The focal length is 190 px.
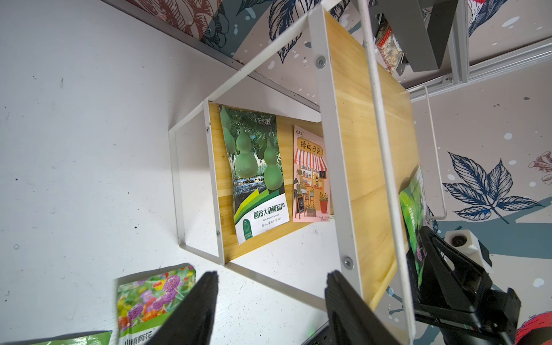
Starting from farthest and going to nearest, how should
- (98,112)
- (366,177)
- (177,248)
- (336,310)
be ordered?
(177,248)
(98,112)
(366,177)
(336,310)

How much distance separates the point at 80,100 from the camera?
0.952 ft

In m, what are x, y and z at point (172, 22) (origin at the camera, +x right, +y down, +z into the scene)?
(-0.216, -0.296, 0.419)

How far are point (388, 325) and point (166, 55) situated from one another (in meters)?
0.535

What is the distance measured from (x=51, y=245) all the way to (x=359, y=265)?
37.2 centimetres

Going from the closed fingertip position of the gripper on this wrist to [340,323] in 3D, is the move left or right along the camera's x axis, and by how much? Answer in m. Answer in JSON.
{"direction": "right", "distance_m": 0.028}

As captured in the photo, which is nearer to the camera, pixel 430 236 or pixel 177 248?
pixel 430 236

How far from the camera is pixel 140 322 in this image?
30.2 cm

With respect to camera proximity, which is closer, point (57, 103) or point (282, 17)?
point (57, 103)

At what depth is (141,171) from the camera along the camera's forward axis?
1.091ft

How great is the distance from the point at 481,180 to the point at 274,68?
0.699m

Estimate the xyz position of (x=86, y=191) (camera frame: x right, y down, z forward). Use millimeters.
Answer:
(-272, 31, 283)

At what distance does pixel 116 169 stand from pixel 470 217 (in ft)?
2.990

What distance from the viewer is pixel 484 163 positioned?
0.579 meters

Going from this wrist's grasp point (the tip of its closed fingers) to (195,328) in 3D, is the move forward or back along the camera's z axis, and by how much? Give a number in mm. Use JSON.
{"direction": "back", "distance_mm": 26}

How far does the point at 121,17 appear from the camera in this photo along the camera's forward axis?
339mm

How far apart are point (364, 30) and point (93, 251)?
1.319ft

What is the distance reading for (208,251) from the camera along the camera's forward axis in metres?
0.398

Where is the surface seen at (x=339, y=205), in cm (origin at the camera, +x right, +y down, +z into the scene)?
(4.5, 2.3, 13.1)

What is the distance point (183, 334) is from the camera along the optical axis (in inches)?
2.41

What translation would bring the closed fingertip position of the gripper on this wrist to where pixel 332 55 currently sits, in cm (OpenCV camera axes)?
(4.1, -12.3, 3.7)

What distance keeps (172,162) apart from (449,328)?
454 mm

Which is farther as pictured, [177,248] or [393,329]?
[177,248]

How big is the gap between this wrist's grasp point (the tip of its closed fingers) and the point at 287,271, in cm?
51.0

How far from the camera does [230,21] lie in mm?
439

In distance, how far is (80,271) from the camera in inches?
10.59

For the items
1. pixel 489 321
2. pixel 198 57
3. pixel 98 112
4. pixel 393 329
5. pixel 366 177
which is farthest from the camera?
pixel 198 57
